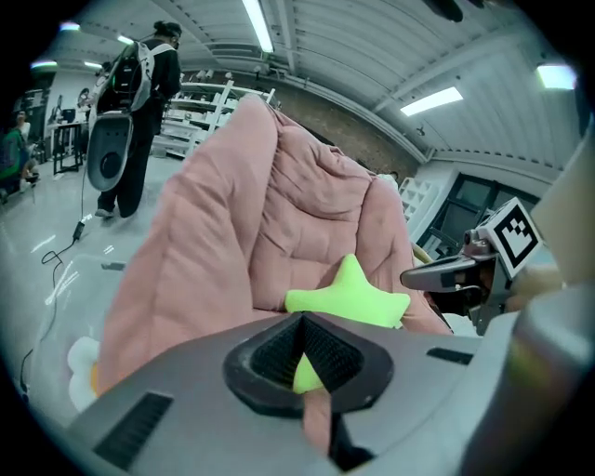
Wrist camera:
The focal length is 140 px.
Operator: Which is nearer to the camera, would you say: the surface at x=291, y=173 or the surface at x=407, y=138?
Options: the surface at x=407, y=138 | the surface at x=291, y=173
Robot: the surface at x=291, y=173
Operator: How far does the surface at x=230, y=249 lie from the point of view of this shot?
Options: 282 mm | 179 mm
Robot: 179 mm
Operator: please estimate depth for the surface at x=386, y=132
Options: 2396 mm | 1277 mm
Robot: 2396 mm
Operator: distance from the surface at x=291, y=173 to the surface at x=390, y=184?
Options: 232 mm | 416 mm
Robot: 416 mm
